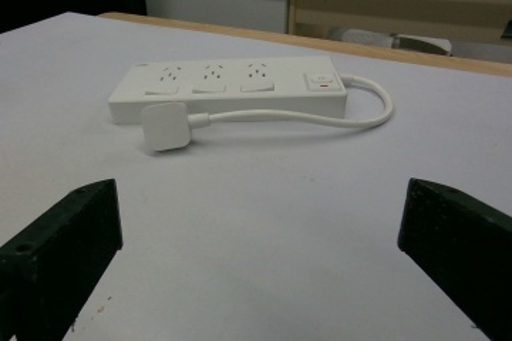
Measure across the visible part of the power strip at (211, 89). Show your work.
True span: about 21.1 cm
Opposite edges: (111, 93), (342, 86)
Span in the image = sqrt((342 - 111)^2 + (93 - 86)^2) = 231 px
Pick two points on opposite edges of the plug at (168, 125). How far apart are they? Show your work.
True span: about 5.2 cm
Opposite edges: (144, 130), (208, 119)
Span in the image = sqrt((208 - 144)^2 + (130 - 119)^2) = 65 px
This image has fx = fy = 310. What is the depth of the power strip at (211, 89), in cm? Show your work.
Distance = focal length * true span / span in the image = 310 * 21.1 / 231 = 28.3 cm
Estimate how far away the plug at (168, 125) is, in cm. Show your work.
Distance = focal length * true span / span in the image = 310 * 5.2 / 65 = 24.8 cm
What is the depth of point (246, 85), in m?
0.28
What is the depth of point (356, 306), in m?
0.15
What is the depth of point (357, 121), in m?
0.25
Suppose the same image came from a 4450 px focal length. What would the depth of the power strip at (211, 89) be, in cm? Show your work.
Distance = focal length * true span / span in the image = 4450 * 21.1 / 231 = 406.5 cm
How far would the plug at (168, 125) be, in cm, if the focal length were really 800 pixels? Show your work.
Distance = focal length * true span / span in the image = 800 * 5.2 / 65 = 64.0 cm
